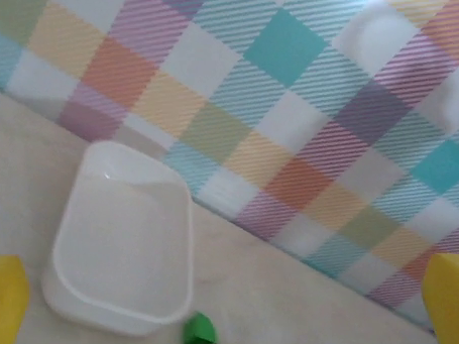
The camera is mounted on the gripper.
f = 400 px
Sharing only one half of the picture, right or left, which half would mostly show the white container near (118, 275)?

Left.

Which border of the image, right or left, is nearer to the white container near (118, 275)?

Left.

